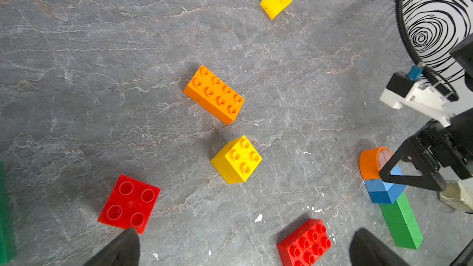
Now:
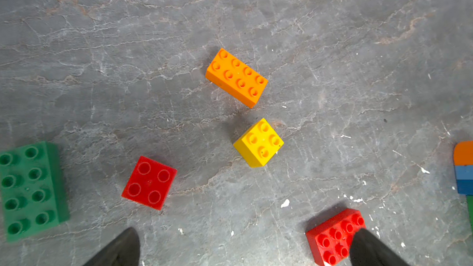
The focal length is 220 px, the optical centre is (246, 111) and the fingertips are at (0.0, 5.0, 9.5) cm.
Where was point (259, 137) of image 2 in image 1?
[241, 153]
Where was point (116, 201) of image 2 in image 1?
[80, 228]
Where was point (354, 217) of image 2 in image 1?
[317, 226]
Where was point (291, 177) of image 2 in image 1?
[263, 192]
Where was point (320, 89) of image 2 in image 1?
[286, 110]
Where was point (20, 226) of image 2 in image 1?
out of view
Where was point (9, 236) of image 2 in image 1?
out of view
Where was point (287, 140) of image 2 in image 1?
[261, 156]
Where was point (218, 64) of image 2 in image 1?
[199, 81]
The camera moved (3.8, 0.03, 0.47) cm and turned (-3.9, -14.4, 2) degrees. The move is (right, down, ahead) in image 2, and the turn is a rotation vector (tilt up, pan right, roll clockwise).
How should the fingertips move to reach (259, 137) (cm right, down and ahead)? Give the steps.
Same point in image 1: (241, 153)
Lens distortion: small
With the camera's turn undone = (241, 153) rotated by (3.9, 14.4, -2) degrees = (298, 138)
Shift in x = 298 - 259 = 39 px
Pixels from centre = 298 - 246 = 52 px
Depth = (focal length × move right - pixels from centre × move ahead) / shift = (220 × 3.8 - 52 × 0.47) / 39 = (836 - 24.44) / 39 = 811.56 / 39 = 20.8 cm
Right of the camera ≈ 1.2 cm
Down from the camera ≈ 2.3 cm
Offset = (right, down, depth) - fingertips = (1.2, 2.3, 20.8) - (0.0, 5.0, 9.5) = (1.2, -2.7, 11.3) cm
Between the fingers? no
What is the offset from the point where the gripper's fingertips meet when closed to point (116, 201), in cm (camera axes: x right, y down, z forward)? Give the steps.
Same point in image 1: (80, 228)
Lens distortion: small
With the camera's turn undone = (80, 228) rotated by (3.9, 14.4, -2) degrees = (161, 200)
Shift in x = 161 - 116 = 45 px
Pixels from centre = 161 - 246 = -85 px
Depth = (focal length × move right - pixels from centre × move ahead) / shift = (220 × 3.8 - (-85) × 0.47) / 45 = (836 - (-39.95)) / 45 = 875.95 / 45 = 19.5 cm
Right of the camera ≈ -11.5 cm
Down from the camera ≈ 7.5 cm
Offset = (right, down, depth) - fingertips = (-11.5, 7.5, 19.5) - (0.0, 5.0, 9.5) = (-11.5, 2.5, 10.0) cm
Between the fingers? no
